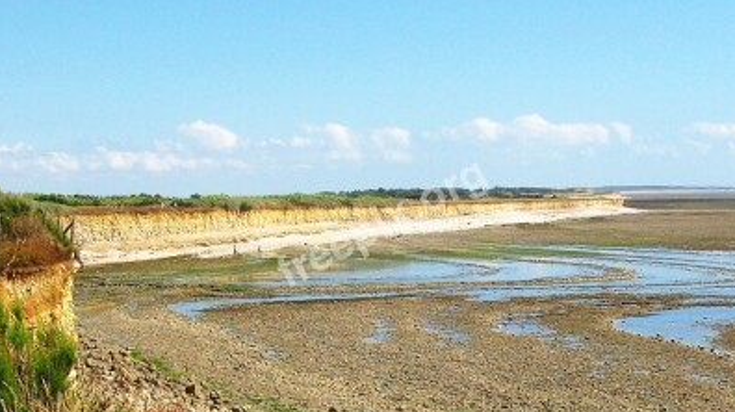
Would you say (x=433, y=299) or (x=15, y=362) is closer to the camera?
(x=15, y=362)

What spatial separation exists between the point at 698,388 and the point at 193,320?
1256 centimetres

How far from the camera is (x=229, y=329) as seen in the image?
23.1 metres

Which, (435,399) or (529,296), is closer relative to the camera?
(435,399)

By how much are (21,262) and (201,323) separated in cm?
957

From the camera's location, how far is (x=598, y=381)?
16217mm

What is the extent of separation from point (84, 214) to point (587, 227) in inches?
1516

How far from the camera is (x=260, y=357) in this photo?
739 inches

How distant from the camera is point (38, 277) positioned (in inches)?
587

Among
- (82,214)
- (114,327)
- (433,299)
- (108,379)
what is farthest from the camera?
(82,214)

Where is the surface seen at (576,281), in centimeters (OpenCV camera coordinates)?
(637, 229, 3461)

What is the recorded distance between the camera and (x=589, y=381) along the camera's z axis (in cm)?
1621

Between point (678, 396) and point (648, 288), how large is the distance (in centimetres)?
1738

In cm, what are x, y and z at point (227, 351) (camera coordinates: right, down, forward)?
(-235, 246, 1932)

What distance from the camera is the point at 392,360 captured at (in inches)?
721

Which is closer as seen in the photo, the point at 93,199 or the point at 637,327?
the point at 637,327

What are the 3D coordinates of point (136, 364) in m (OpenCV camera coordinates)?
(-3.33, 2.30, 16.61)

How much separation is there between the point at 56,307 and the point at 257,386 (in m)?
2.87

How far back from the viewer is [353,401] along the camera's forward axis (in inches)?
572

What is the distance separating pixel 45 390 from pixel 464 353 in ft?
39.2

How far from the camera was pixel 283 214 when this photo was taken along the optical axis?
221ft

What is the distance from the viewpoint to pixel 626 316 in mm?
24989

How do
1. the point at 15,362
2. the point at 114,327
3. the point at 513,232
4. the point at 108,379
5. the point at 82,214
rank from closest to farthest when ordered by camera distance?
the point at 15,362 → the point at 108,379 → the point at 114,327 → the point at 82,214 → the point at 513,232
